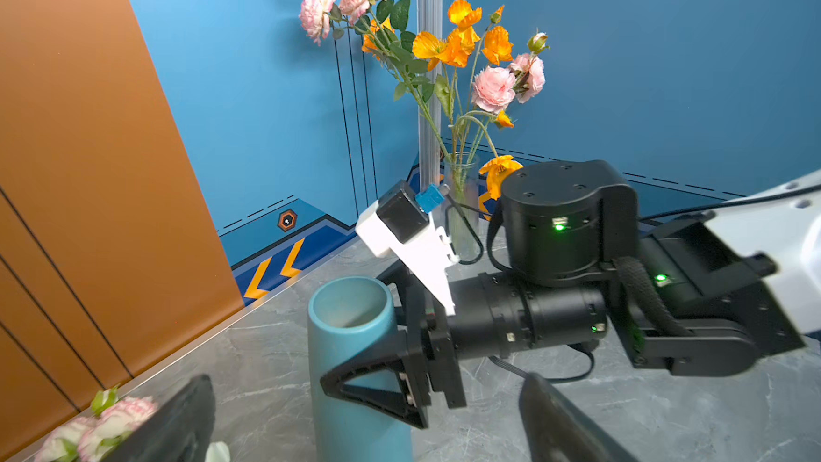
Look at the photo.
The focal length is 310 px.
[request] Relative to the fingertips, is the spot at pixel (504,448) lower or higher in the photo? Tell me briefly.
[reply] In the photo, the spot at pixel (504,448) appears lower than the fingertips.
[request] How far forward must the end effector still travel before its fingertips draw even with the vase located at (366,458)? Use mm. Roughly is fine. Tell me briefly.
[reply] About 90 millimetres.
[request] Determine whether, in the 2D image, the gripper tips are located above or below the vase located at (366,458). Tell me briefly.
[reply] In the 2D image, the gripper tips are above the vase located at (366,458).
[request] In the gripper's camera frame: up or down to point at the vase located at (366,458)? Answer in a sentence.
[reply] That's a move down.
